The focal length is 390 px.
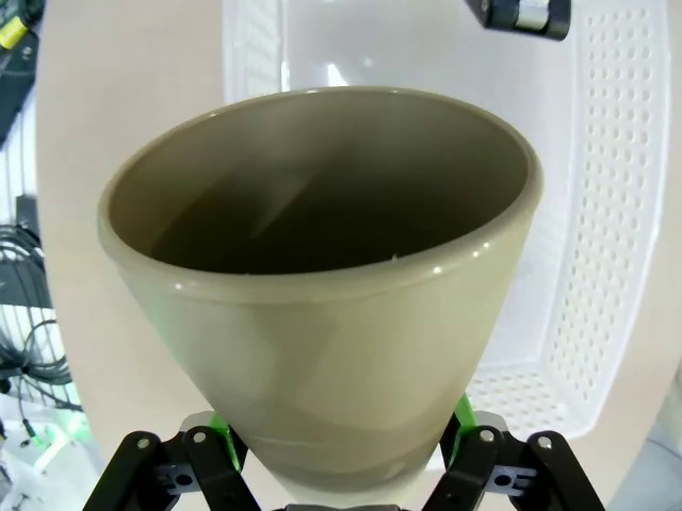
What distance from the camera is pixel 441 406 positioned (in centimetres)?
8.1

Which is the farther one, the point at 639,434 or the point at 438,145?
the point at 639,434

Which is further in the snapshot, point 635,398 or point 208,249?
point 635,398

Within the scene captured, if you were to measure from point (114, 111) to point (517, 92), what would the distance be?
0.260 metres

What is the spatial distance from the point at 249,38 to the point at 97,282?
8.05 inches

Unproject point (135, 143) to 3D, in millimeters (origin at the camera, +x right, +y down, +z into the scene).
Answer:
(-133, -80, 216)

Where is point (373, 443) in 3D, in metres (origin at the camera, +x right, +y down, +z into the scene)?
(0.007, 0.038, 0.078)

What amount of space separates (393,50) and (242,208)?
0.158 meters

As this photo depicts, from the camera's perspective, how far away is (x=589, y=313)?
8.49 inches

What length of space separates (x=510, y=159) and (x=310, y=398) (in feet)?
0.205

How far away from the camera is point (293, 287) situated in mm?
47

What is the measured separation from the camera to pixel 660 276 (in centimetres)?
25.5

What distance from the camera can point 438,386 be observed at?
0.071 m

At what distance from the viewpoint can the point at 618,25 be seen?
0.486ft

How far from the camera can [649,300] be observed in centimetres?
26.1

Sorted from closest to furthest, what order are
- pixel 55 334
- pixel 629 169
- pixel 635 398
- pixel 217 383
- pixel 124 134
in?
pixel 217 383
pixel 629 169
pixel 124 134
pixel 635 398
pixel 55 334

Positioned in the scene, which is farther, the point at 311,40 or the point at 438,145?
the point at 311,40

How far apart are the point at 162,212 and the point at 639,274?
225 mm

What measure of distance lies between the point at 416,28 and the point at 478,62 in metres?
0.044

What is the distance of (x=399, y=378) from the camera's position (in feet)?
0.205

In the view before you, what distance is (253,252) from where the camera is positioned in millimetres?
117

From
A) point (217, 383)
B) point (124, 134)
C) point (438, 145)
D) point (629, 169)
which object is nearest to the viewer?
point (217, 383)

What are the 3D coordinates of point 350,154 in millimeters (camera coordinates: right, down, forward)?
(2, -33, 109)
